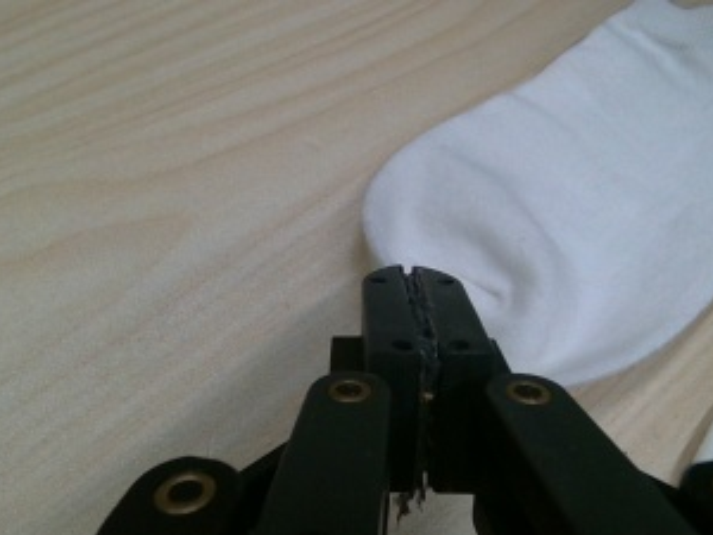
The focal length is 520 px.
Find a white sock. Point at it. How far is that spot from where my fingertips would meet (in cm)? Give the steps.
Where the fingertips would meet: pixel (407, 319), depth ≈ 11.4 cm
White sock: pixel (595, 196), depth ≈ 14.5 cm
Forward = object depth - fingertip depth = 14.5 - 11.4 = 3.1 cm
Right of the fingertips ≈ 5.5 cm
Down from the fingertips ≈ -3.3 cm
Distance = √(forward² + right² + down²) = √(3.1² + 5.5² + (-3.3)²) = 7.1 cm
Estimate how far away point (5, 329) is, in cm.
11.0
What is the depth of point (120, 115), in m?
0.14
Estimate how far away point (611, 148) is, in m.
0.16
